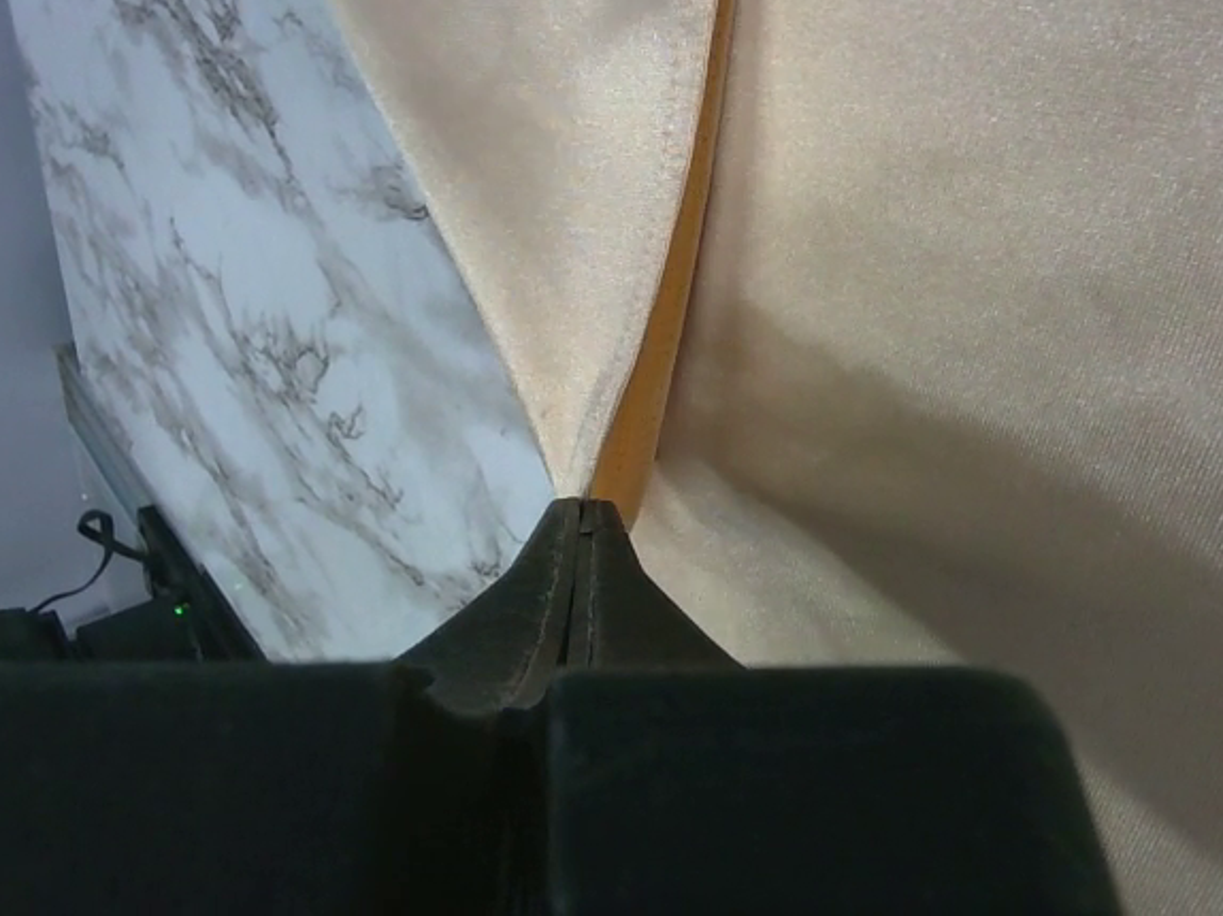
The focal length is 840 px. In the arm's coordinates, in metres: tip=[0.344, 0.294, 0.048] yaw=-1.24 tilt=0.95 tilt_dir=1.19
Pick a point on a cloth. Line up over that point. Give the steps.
Cloth: at (955, 214)
Going straight down, the gripper lands at: (696, 475)
Gap right in the image: about 0.048 m
Gap up in the image: about 0.053 m
Image right, in the arm's axes = (cos(yaw), sin(yaw)) = (cos(-1.24), sin(-1.24)) = (0.325, -0.946)
Image up, in the arm's axes = (-sin(yaw), cos(yaw)) = (0.946, 0.325)
Move = gap right * image right + gap up * image up = 0.048 * (0.325, -0.946) + 0.053 * (0.946, 0.325) = (0.066, -0.028) m
Goal = tip + move = (0.344, 0.294) + (0.066, -0.028) = (0.410, 0.266) m
Length of the move = sqrt(0.066^2 + (-0.028)^2) = 0.072 m
Lined up before moving (within 0.02 m)? 0.072 >= 0.02, so no
